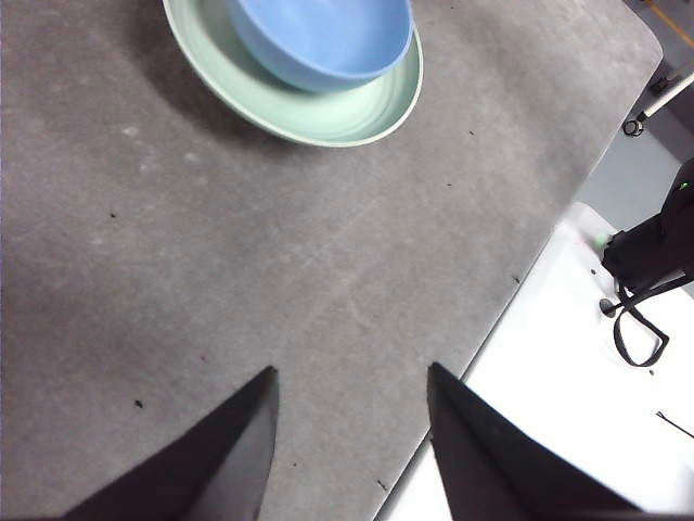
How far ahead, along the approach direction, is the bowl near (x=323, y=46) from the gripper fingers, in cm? 35.8 cm.
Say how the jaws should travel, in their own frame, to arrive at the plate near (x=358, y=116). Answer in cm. 0.2 cm right, then 3.8 cm up, then 35.0 cm forward.
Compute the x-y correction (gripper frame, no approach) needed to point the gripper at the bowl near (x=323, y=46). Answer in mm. 28 mm left, then 95 mm up.
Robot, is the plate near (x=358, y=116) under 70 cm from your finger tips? Yes.
